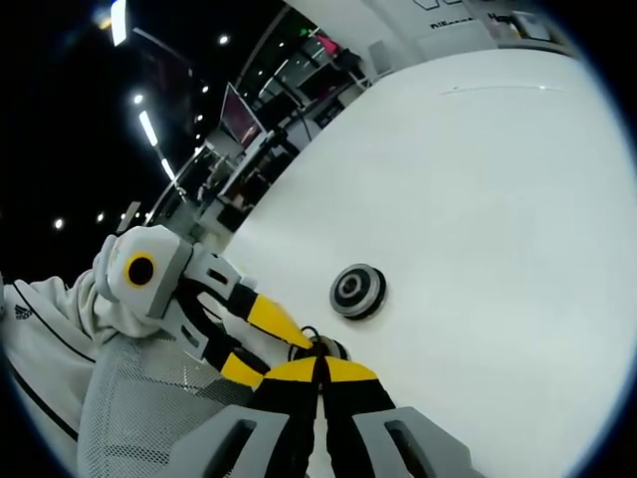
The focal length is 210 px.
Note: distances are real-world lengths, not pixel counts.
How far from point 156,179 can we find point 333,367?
542.6 cm

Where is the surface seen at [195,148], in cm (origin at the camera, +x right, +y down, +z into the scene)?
(-309.0, -255.9, 404.7)

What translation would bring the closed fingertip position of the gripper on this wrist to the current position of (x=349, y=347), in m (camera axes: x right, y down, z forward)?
(0.017, 0.008, 0.018)

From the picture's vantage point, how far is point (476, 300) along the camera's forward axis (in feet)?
0.331

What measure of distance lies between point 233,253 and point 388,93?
2.132 feet

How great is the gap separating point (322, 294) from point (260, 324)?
8.0 centimetres

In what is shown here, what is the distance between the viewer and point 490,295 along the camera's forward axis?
0.313 feet

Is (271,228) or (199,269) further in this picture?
(271,228)

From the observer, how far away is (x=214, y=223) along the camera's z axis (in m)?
3.492

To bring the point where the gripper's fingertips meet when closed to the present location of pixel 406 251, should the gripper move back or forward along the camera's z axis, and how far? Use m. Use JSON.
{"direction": "forward", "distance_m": 0.034}

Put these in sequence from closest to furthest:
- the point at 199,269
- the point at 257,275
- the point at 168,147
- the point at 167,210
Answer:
the point at 199,269, the point at 257,275, the point at 168,147, the point at 167,210

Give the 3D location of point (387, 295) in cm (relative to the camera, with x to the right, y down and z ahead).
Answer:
(4.9, 3.2, 14.9)

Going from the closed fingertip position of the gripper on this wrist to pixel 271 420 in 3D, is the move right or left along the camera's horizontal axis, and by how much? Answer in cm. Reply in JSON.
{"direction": "left", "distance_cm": 1.9}

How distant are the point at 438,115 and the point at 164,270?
40.4 cm

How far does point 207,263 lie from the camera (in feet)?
0.503

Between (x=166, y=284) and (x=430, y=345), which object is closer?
(x=430, y=345)

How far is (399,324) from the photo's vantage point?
0.423ft

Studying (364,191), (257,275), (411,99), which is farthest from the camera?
(411,99)

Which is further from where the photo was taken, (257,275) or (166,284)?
(257,275)

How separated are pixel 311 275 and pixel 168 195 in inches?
216.92

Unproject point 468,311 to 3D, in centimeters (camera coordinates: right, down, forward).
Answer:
(8.9, 3.5, 10.1)

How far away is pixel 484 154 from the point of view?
5.84 inches

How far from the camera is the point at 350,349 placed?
0.465 ft

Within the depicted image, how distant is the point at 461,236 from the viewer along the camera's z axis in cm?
13.1

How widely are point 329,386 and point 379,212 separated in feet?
0.578

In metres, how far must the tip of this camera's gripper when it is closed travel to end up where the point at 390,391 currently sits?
0.050

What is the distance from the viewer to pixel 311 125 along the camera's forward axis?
5.938 ft
